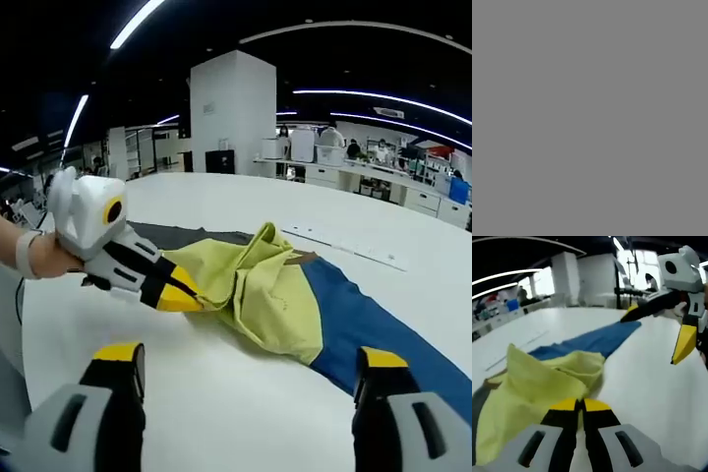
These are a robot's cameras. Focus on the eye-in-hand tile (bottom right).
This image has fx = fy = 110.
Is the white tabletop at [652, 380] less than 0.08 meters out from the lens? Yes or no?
No
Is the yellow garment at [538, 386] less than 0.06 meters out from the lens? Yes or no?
No
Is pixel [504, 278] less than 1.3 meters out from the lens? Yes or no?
No
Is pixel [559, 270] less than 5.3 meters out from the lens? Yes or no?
Yes
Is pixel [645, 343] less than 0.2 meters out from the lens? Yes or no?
No
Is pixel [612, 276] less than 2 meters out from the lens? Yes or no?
No
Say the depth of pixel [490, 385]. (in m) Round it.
0.16 meters
